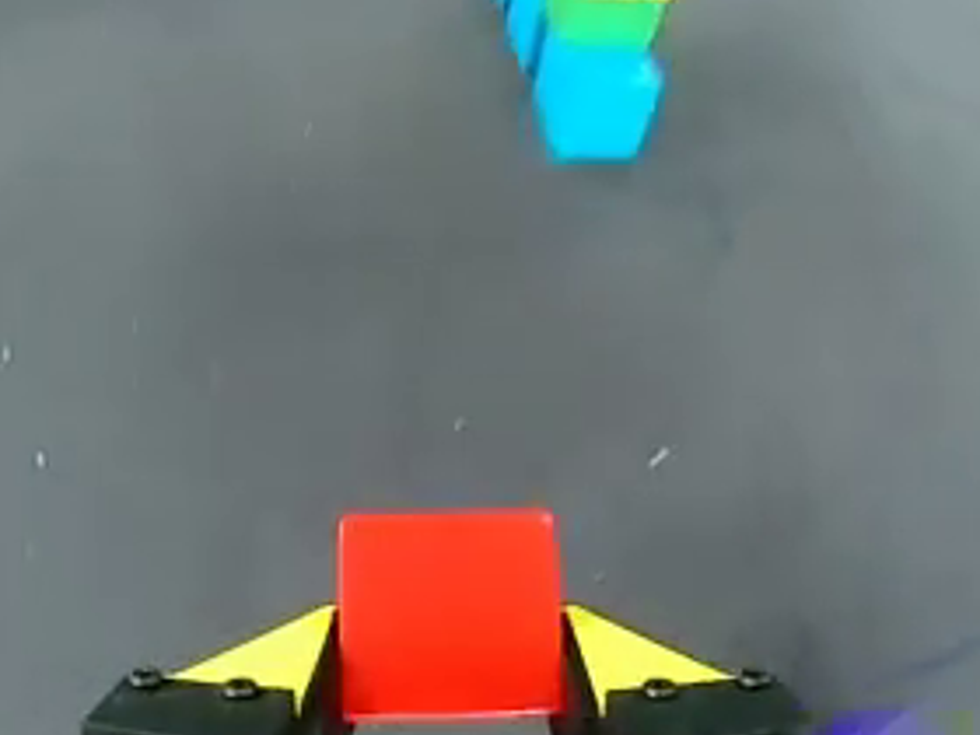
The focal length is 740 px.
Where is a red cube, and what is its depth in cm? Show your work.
Pixel: (449, 600)
Opposite edges: (337, 616), (561, 616)
Size in pixels = 561 - 337 = 224 px
Real size ≈ 3.2 cm
Depth = focal length * real size / size in pixels = 740 * 3.2 / 224 = 10.6 cm
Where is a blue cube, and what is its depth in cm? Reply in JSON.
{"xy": [589, 92], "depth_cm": 21.1}
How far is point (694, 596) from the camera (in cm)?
17.0
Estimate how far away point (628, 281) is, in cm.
21.0
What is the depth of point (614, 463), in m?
0.185
